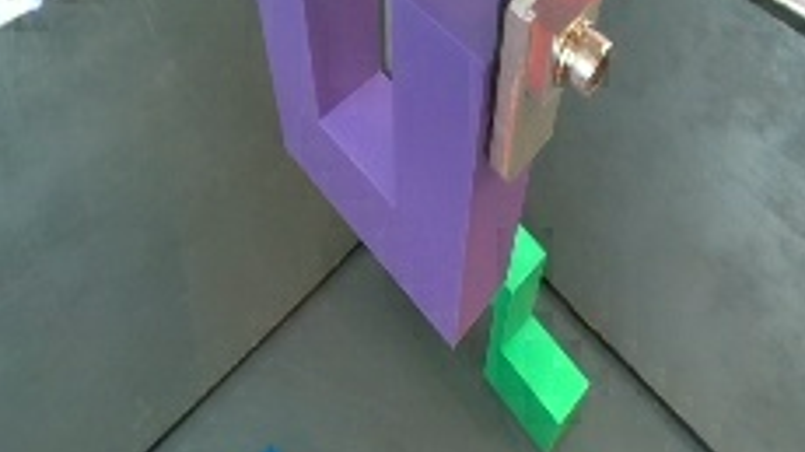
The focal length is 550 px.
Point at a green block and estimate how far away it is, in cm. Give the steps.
Location: (533, 376)
Edge pixels: (511, 409), (568, 362)
Size in the image = √((568 − 511)² + (409 − 362)²) = 74 px
True size ≈ 4.8 cm
Distance from the camera = focal length × true size / size in the image = 550 × 4.8 / 74 = 35.7 cm
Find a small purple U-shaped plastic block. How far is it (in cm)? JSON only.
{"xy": [400, 159], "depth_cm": 17.4}
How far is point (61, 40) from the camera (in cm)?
31.7
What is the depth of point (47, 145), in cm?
31.5
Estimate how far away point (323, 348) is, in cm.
39.9
